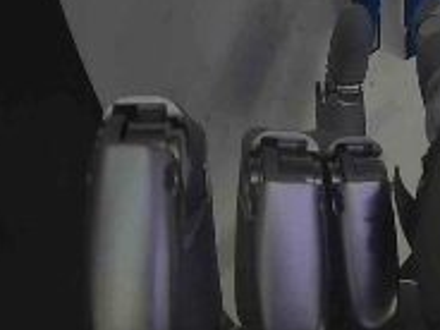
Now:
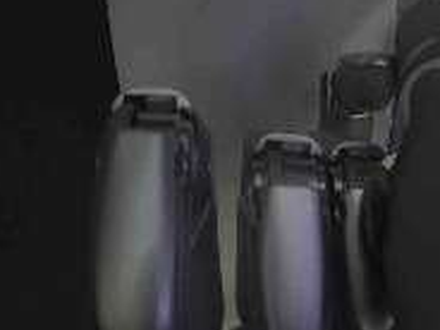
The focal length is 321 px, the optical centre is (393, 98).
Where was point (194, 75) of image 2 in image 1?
[164, 43]
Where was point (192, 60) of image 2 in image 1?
[159, 30]
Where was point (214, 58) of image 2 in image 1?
[179, 21]
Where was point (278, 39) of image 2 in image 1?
out of view
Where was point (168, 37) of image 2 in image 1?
[132, 14]
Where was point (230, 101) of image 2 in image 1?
[205, 58]
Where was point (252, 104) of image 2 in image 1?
[226, 55]
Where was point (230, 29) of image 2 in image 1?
out of view
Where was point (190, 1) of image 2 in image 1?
out of view
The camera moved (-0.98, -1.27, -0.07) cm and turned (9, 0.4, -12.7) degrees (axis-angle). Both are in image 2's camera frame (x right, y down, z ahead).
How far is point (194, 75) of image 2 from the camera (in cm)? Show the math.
Match in image 1: (164, 43)
Lens distortion: too large to triangulate
Estimated depth ≈ 10.7 cm
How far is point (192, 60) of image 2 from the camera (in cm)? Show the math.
Match in image 1: (159, 30)
Lens distortion: too large to triangulate
Estimated depth ≈ 10.4 cm
